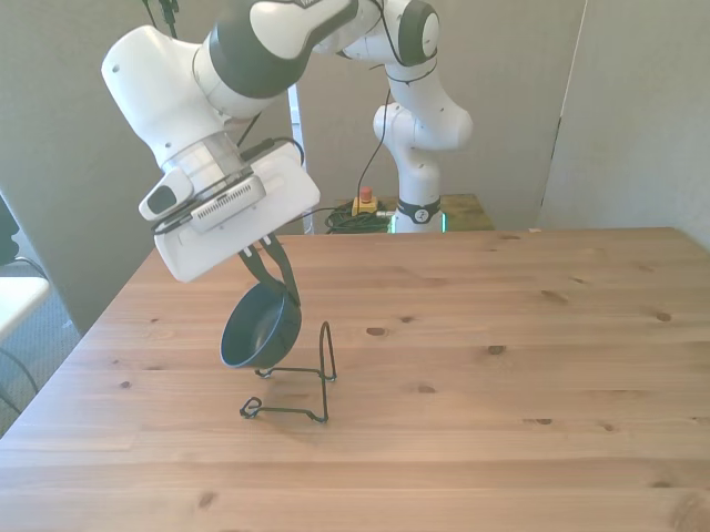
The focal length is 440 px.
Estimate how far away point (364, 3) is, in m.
0.653
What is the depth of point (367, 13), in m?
0.663
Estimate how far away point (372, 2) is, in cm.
66.4
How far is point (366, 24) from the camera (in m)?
0.679
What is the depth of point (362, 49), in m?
0.789
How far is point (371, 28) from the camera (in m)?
0.745
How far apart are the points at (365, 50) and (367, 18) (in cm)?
11.9
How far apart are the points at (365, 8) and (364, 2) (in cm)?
0.8
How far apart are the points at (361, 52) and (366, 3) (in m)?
0.145
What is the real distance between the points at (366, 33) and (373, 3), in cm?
8.4
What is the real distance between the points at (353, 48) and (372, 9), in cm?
13.1
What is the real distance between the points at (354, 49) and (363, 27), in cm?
12.1
